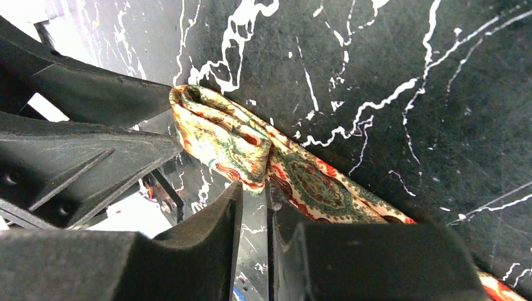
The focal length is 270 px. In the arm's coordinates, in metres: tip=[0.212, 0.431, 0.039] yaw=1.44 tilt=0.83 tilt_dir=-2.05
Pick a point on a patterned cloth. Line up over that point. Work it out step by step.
Patterned cloth: at (237, 144)
Spot straight below the gripper: (255, 183)
Offset right in the image: about -0.011 m
Offset up in the image: about 0.021 m
Image right, in the arm's axes = (cos(yaw), sin(yaw)) = (cos(1.44), sin(1.44)) = (0.130, 0.991)
Image up, in the arm's axes = (-sin(yaw), cos(yaw)) = (-0.991, 0.130)
Move = offset right * image right + offset up * image up = -0.011 * (0.130, 0.991) + 0.021 * (-0.991, 0.130) = (-0.022, -0.008) m
Goal = tip + move = (0.212, 0.431) + (-0.022, -0.008) = (0.190, 0.423) m
Length of the move = sqrt((-0.022)^2 + (-0.008)^2) = 0.023 m
Lined up to begin with (within 0.02 m)? 0.023 >= 0.02, so no
